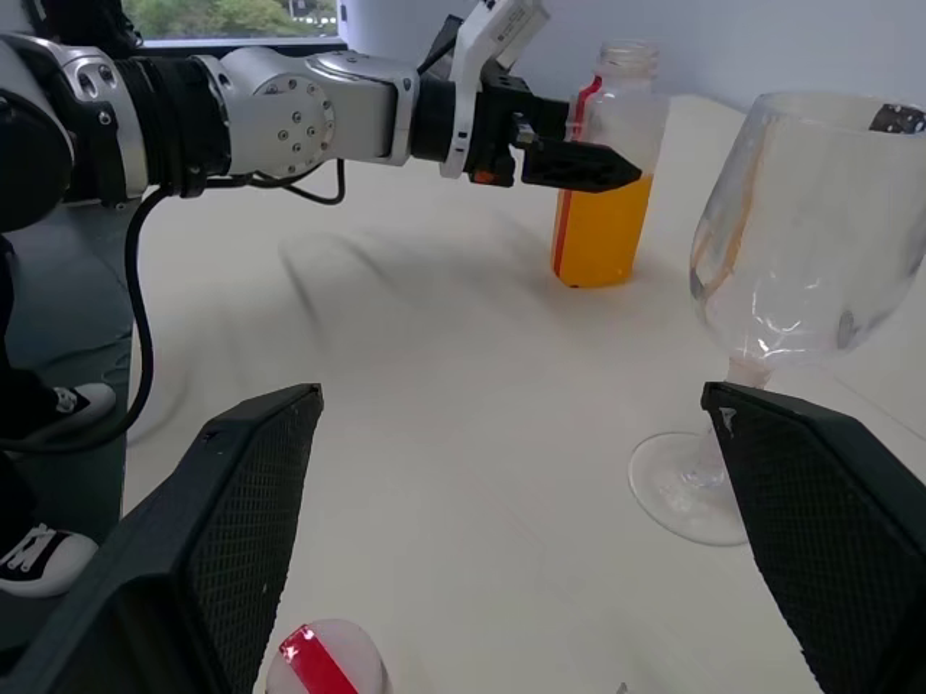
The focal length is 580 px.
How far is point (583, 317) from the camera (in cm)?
37.9
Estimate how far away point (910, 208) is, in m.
0.161
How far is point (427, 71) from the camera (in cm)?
34.2
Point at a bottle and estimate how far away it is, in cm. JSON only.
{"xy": [596, 239], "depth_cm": 38.4}
